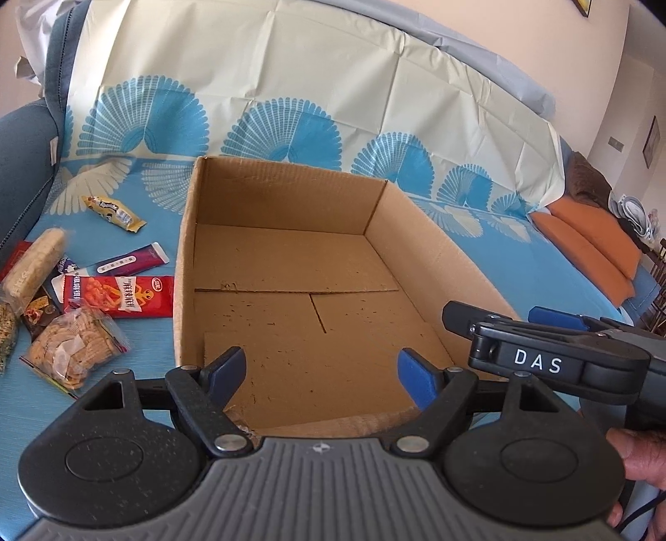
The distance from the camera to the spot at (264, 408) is 9.3 inches.
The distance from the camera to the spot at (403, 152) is 28.3 inches.
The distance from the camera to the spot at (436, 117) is 28.0 inches.
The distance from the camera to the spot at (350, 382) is 11.0 inches.
